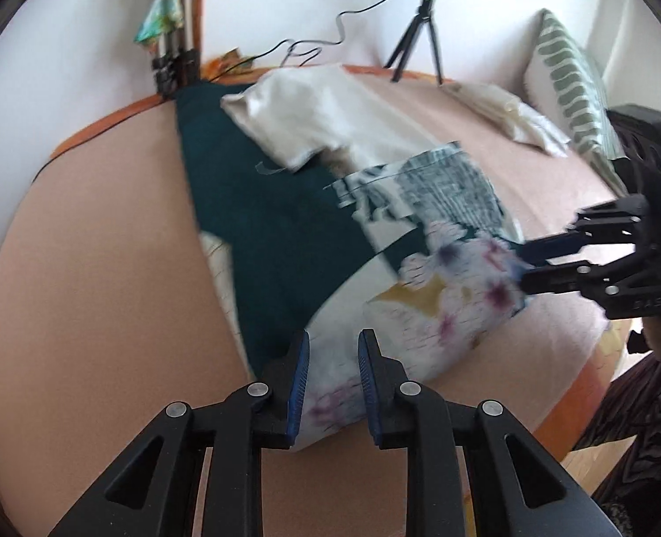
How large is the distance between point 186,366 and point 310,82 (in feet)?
1.143

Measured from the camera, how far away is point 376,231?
16.0 centimetres

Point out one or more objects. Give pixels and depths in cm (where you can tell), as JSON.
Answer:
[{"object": "tripod", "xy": [426, 8]}, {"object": "striped pillow", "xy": [568, 76]}, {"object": "white cloth", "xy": [330, 107]}, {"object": "folded cream cloth", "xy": [507, 107], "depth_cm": 30.8}, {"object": "pink bedspread", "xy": [96, 283]}]

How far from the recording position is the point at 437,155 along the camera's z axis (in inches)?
8.11

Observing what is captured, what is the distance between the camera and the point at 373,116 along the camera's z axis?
27.2cm

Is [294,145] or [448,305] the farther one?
[294,145]

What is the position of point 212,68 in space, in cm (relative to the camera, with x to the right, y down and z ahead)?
(-19.9, -33.2, 33.3)

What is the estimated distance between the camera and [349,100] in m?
0.294

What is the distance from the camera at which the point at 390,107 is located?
0.969 ft

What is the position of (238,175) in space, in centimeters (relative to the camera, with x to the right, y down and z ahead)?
(-6.8, -6.8, 18.6)

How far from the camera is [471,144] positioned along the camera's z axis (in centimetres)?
27.7

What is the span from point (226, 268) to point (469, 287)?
0.133m

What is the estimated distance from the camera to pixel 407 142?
245mm

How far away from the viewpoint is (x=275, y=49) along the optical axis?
0.370 m

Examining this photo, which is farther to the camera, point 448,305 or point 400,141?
point 400,141

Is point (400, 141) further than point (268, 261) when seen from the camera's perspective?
Yes

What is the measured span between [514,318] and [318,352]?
13.1cm

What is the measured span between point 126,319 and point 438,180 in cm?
23.6
